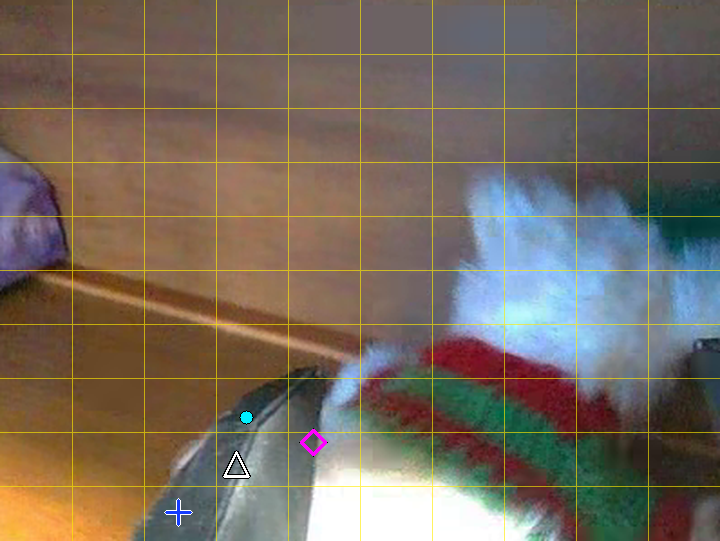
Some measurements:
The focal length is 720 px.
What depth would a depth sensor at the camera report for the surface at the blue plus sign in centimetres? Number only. 7.6
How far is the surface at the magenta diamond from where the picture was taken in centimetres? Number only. 11.2
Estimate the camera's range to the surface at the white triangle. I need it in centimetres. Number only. 8.3
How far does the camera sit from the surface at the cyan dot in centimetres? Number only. 9.4
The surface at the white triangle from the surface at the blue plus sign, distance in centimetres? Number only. 0.9
